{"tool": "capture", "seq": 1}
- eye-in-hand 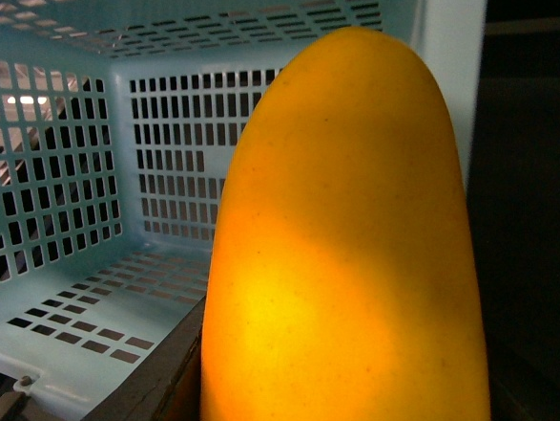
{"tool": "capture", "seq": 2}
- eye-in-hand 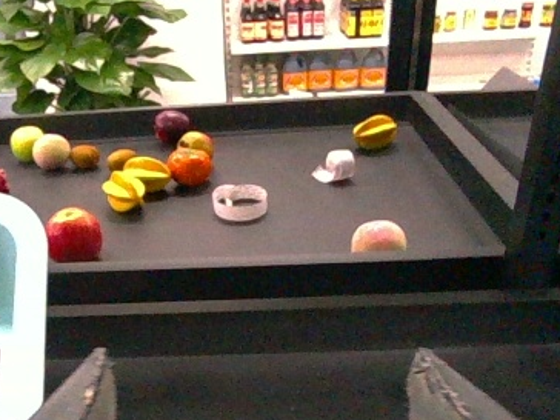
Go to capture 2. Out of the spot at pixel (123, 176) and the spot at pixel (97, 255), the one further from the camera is the spot at pixel (123, 176).
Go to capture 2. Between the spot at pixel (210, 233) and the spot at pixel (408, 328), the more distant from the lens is the spot at pixel (210, 233).
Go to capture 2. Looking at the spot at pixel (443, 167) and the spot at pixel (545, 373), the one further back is the spot at pixel (443, 167).
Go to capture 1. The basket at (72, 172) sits 382 mm from the camera.
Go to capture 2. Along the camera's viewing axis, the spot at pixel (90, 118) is 1500 mm out.
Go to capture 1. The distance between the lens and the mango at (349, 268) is 62 mm.
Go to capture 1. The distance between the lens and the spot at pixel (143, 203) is 433 mm.
